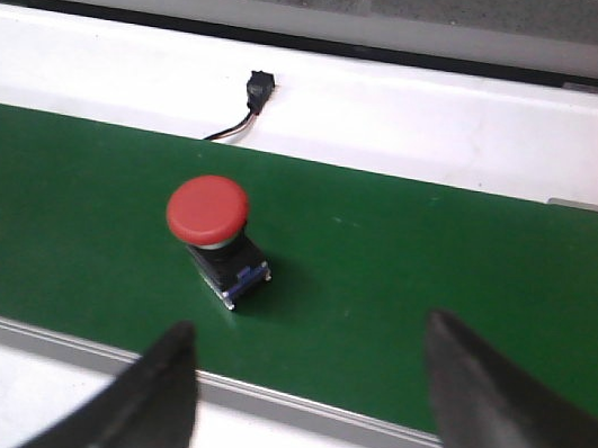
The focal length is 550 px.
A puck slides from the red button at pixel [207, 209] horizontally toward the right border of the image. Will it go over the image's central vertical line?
yes
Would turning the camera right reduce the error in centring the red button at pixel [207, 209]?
no
